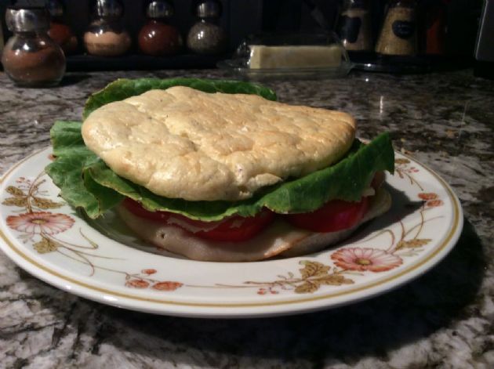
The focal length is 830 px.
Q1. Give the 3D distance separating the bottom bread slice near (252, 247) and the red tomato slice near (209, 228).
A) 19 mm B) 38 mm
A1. A

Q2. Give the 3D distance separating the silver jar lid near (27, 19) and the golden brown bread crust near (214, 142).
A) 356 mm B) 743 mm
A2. A

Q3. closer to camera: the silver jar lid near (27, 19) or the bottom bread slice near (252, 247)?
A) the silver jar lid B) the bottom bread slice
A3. B

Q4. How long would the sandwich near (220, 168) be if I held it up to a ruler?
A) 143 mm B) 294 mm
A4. A

